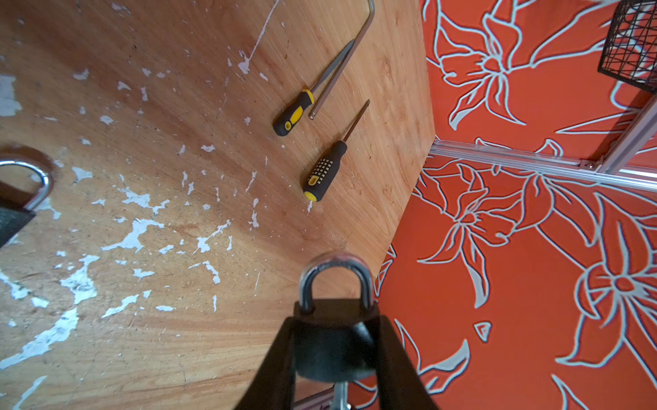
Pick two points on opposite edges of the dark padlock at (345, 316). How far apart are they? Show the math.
True size ≈ 3.1 cm
Edge pixels: (293, 315), (376, 318)
Apparent size = √((376 − 293)² + (318 − 315)²) = 83 px
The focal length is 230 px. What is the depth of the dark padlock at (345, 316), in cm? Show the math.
Distance = focal length × true size ÷ apparent size = 230 × 3.1 ÷ 83 = 8.6 cm
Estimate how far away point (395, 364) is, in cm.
6.9
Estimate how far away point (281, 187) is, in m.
0.278
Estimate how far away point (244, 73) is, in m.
0.210
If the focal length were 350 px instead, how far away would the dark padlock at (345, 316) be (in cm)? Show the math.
Distance = focal length × true size ÷ apparent size = 350 × 3.1 ÷ 83 = 13.1 cm
